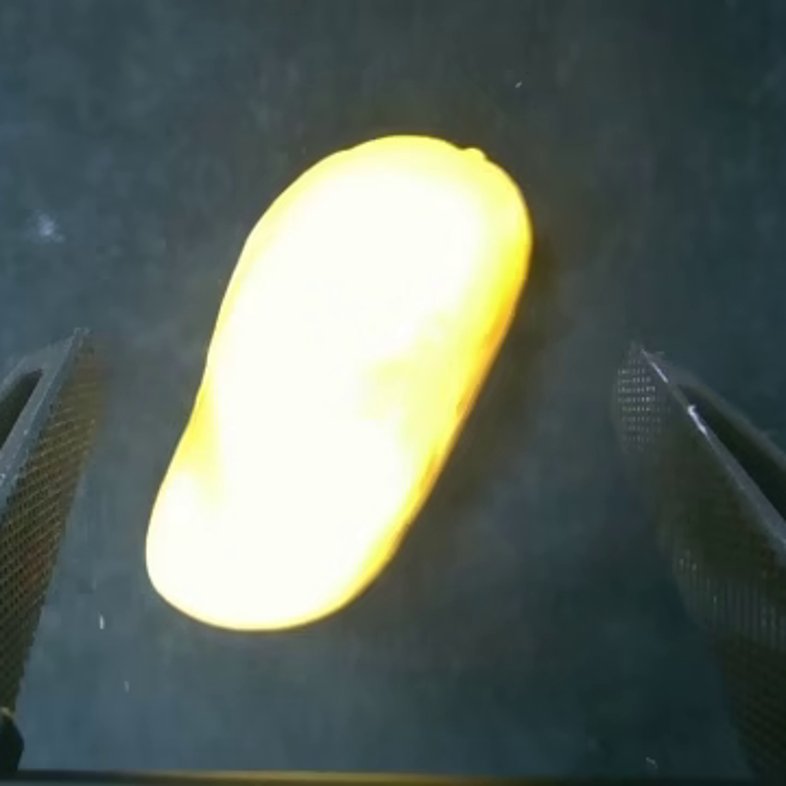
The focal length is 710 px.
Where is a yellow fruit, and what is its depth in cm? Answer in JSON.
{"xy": [339, 383], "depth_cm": 13.4}
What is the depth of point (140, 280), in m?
0.176
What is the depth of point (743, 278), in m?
0.160
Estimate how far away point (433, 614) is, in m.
0.189
